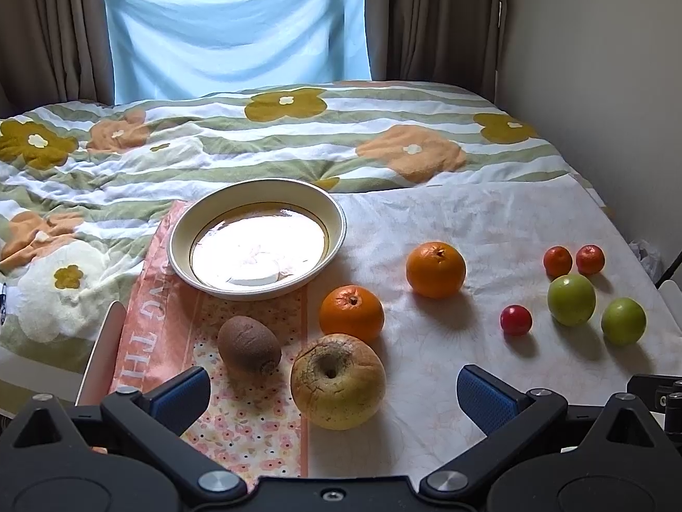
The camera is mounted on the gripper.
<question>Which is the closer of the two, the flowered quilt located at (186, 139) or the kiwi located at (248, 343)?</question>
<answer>the kiwi</answer>
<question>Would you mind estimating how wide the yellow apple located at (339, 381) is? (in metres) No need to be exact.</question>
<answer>around 0.07 m</answer>
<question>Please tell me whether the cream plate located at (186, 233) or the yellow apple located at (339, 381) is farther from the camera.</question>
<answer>the cream plate</answer>
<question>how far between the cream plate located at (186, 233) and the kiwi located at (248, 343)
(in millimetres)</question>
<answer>around 192 mm</answer>
